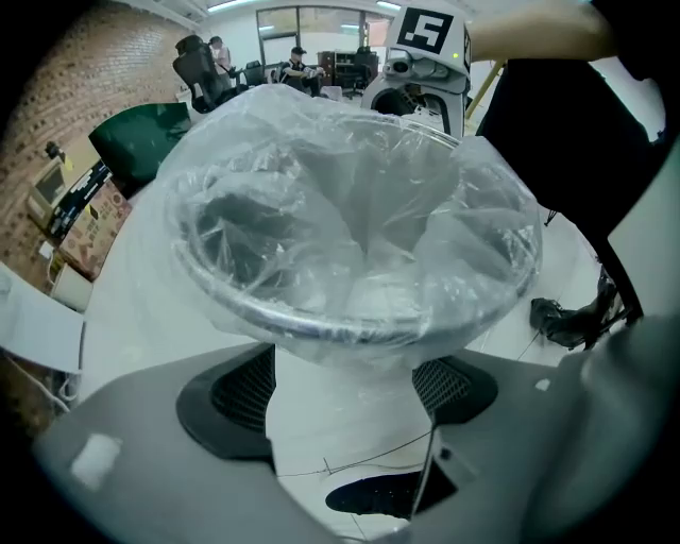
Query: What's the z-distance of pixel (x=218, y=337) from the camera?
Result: 0.29 m
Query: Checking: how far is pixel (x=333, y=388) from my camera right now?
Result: 0.26 m
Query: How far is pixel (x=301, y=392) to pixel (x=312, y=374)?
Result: 0.04 m
